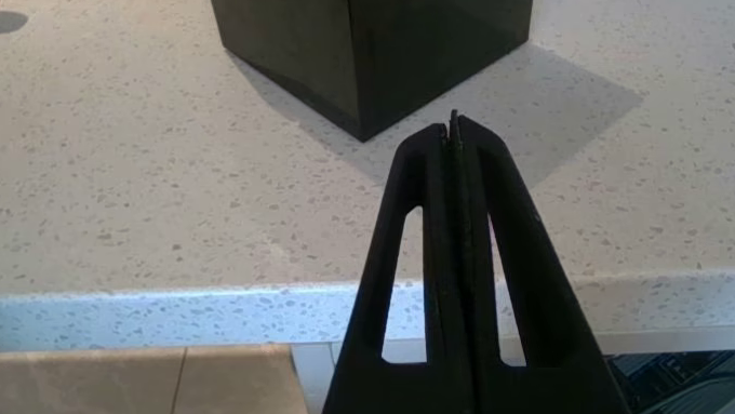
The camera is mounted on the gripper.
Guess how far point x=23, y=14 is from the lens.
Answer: Measured from the camera, point x=23, y=14 is 45.0 cm away.
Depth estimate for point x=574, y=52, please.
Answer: From the viewpoint of this photo, point x=574, y=52 is 37.7 cm away.
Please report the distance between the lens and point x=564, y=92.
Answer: From the viewpoint of this photo, point x=564, y=92 is 35.3 cm away.
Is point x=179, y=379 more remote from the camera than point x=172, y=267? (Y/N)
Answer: Y
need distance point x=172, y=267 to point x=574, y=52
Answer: In the real scene, point x=172, y=267 and point x=574, y=52 are separated by 23.8 cm, point to point.
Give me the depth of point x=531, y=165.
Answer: The camera is separated from point x=531, y=165 by 31.8 cm.
